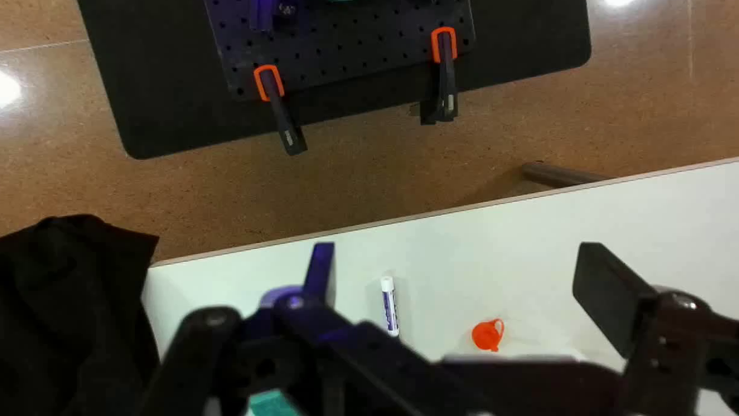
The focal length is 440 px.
Depth reading at the point at (518, 372)?
A: 5.0 centimeters B: 9.3 centimeters
=> B
Depth reading at the point at (485, 13)?
A: 92.7 centimeters B: 58.8 centimeters
=> B
Depth reading at the point at (703, 295)?
A: 73.5 centimeters B: 132.8 centimeters C: 22.5 centimeters D: 40.7 centimeters
=> A
Depth reading at the point at (718, 11)?
A: 145.6 centimeters B: 303.6 centimeters C: 69.8 centimeters D: 633.2 centimeters
=> A
Depth reading at the point at (104, 156)?
A: 278.5 centimeters B: 131.7 centimeters C: 62.3 centimeters D: 29.5 centimeters
=> B
Depth reading at the point at (689, 378)?
A: 3.8 centimeters B: 5.6 centimeters C: 8.3 centimeters
=> C
Where along the depth axis is the point at (252, 207), counting from the camera?
A: 70.5 centimeters B: 139.5 centimeters
=> B
